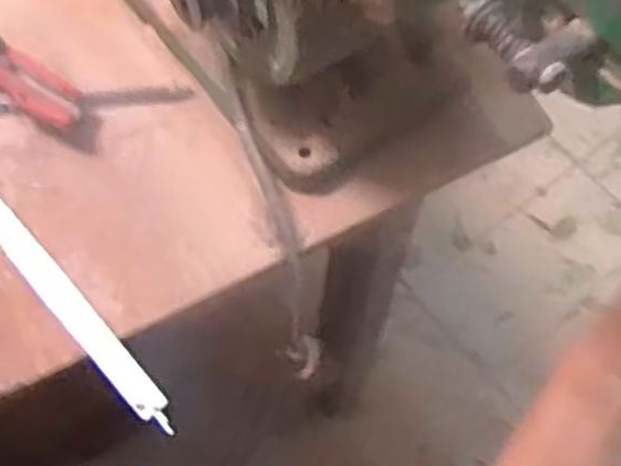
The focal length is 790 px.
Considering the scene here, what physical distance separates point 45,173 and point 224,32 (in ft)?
0.486

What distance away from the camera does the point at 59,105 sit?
526 millimetres

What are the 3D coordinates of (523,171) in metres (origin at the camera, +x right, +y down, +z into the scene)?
(0.374, -0.108, 1.395)

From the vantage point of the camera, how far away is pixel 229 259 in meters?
0.497

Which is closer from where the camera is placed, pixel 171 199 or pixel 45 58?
pixel 171 199

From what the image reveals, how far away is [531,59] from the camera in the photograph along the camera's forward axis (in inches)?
10.37

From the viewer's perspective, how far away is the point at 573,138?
143.7 cm

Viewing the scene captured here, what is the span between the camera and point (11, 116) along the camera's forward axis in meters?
0.537

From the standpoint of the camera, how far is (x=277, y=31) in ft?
1.441

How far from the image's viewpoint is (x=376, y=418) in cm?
119.9

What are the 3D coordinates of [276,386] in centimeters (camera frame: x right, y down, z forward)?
(-4.9, 21.5, 110.7)

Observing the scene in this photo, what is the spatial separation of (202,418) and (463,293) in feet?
1.601

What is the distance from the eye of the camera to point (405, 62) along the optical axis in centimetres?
52.8

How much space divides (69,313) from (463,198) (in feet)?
3.150

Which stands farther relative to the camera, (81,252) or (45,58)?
(45,58)

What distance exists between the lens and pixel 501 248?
1339 mm

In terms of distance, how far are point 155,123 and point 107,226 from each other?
0.268ft

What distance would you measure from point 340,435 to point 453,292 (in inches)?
11.82

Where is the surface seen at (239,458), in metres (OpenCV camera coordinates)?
(-0.097, 0.311, 1.089)

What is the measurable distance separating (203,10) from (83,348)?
20.0 cm
